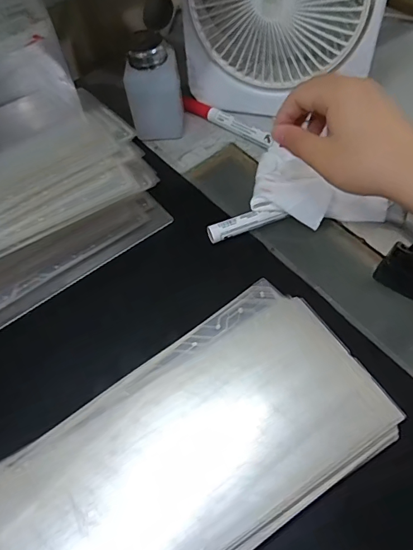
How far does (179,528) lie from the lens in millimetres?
253

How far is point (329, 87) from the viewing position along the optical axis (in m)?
0.309

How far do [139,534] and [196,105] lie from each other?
428 mm

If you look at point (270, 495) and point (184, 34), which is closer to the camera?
point (270, 495)

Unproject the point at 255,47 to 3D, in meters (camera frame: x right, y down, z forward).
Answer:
(0.050, -0.231, 0.430)

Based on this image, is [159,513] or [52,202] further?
[52,202]

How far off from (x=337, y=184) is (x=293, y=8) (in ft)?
0.618

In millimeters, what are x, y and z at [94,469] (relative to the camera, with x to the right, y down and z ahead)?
(-74, 127, 277)

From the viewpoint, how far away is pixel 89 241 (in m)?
0.393

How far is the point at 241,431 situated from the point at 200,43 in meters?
0.385

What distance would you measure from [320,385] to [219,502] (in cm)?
10.1

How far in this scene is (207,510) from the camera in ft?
0.845

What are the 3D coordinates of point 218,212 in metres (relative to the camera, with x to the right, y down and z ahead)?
(0.012, -0.062, 0.420)

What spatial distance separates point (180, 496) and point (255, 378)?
90 mm

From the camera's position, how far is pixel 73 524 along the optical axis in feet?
0.851

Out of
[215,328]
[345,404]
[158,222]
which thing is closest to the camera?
[345,404]

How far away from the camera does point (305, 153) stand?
1.086 feet

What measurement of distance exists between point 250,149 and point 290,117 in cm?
12.3

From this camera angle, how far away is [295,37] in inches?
16.04

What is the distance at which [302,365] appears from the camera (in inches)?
11.90

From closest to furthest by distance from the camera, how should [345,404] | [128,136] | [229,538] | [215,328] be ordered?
[229,538], [345,404], [215,328], [128,136]

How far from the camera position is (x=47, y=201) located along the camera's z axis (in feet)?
1.108

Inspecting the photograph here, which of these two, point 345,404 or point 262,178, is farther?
point 262,178
